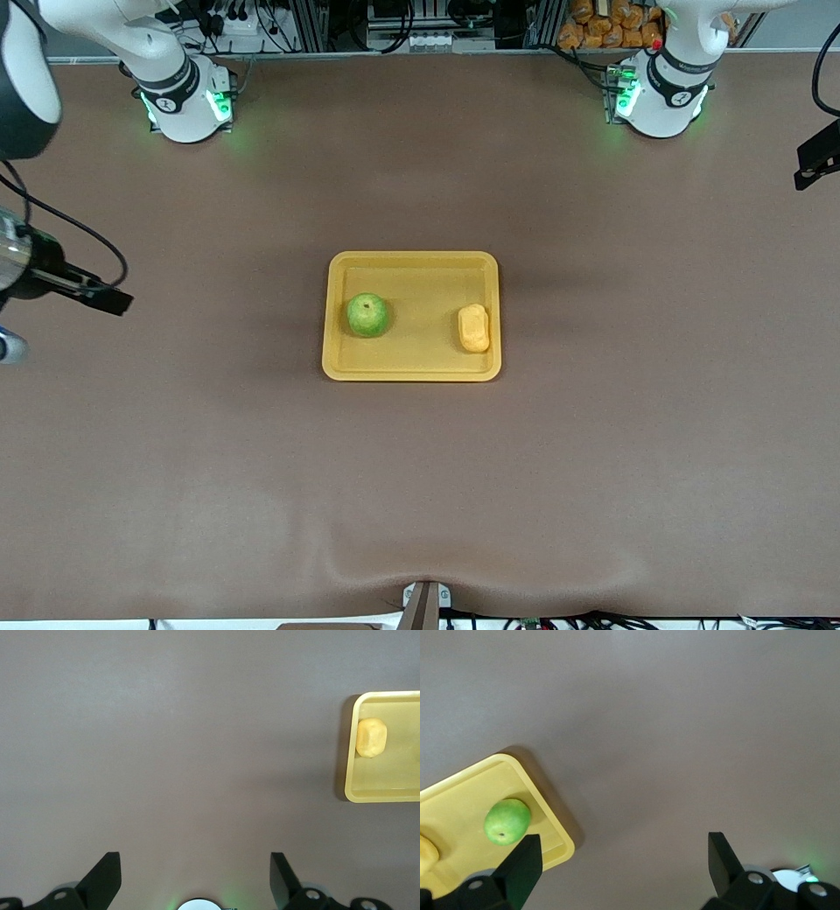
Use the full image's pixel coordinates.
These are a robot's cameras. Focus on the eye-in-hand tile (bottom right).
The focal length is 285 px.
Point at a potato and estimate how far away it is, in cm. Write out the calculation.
Position in the image: (421, 853)
Endpoints: (423, 836), (423, 873)
Size in the image = 873 - 836 = 37 px
Physical size ≈ 7.2 cm
Depth = focal length · physical size / size in the image = 285 · 7.2 / 37 = 55.5 cm
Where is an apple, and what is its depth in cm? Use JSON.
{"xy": [507, 822], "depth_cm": 51.0}
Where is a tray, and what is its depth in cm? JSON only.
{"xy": [555, 831], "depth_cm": 59.9}
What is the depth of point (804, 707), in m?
0.560
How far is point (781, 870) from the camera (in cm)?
67.5
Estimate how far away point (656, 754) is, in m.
0.568
